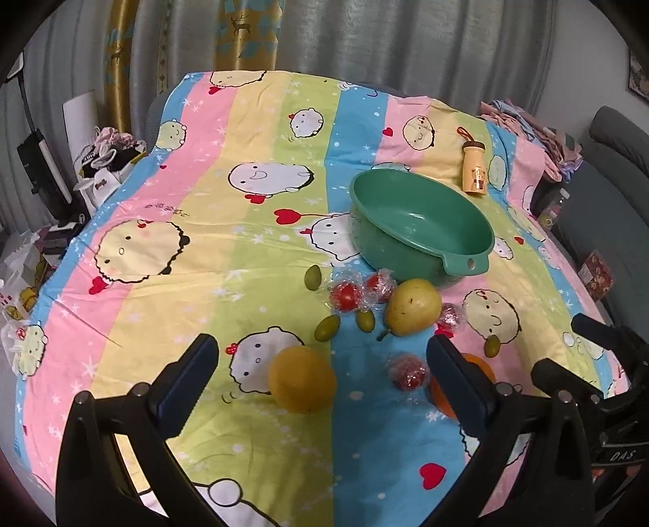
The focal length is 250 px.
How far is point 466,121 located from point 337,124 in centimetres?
38.5

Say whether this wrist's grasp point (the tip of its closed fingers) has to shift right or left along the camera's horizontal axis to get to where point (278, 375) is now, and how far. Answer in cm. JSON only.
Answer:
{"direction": "left", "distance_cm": 3.4}

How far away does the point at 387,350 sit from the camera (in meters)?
0.23

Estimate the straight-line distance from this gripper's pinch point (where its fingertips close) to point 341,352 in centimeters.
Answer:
11.1

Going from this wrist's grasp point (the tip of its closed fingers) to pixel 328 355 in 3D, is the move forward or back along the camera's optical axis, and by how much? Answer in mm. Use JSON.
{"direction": "forward", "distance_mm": 95}

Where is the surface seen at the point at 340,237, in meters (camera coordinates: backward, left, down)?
(-0.350, -0.020, -0.039)

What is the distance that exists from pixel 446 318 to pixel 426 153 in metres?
0.47

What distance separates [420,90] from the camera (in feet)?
2.72

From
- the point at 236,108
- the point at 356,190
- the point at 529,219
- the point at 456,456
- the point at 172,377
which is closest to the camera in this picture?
the point at 172,377

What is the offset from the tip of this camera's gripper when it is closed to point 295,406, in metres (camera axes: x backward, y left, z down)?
(-0.028, 0.021, 0.068)

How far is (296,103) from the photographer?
0.49 metres

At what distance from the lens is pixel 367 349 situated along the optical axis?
0.766 feet

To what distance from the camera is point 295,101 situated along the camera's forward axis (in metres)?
0.48

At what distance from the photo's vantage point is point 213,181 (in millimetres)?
420

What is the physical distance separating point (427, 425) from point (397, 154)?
1.856 ft

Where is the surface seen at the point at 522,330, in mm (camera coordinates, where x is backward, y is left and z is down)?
(-260, -277, 92)

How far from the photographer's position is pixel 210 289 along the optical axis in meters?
0.26

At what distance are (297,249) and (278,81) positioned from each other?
0.46 metres

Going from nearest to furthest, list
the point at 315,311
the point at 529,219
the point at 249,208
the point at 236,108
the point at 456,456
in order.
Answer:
the point at 456,456 → the point at 315,311 → the point at 249,208 → the point at 236,108 → the point at 529,219

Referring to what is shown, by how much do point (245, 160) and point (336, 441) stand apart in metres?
0.54

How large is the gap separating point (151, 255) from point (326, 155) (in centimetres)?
44.6

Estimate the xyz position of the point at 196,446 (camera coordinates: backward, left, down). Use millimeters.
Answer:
(-139, 103, 144)

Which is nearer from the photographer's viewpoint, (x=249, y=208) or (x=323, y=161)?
(x=249, y=208)

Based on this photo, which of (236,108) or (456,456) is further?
(236,108)

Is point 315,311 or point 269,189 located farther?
point 269,189

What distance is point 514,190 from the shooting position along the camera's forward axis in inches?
24.26

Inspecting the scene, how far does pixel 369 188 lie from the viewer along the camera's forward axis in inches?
14.25
